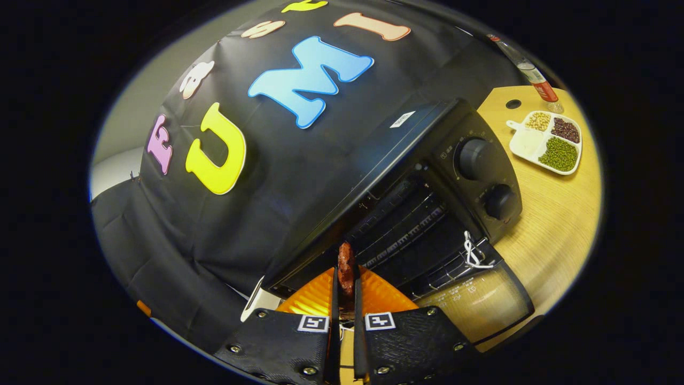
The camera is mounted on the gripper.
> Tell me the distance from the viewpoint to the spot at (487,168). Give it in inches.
It's about 3.6 inches away.
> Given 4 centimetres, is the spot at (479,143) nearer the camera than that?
No
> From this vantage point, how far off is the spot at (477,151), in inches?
Roughly 3.5 inches from the viewpoint.
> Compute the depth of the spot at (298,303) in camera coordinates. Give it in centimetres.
Depth: 8.0 centimetres.
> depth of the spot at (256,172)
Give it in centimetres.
48.4 centimetres.
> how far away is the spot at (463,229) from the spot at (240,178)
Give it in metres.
Close to 0.591 metres.
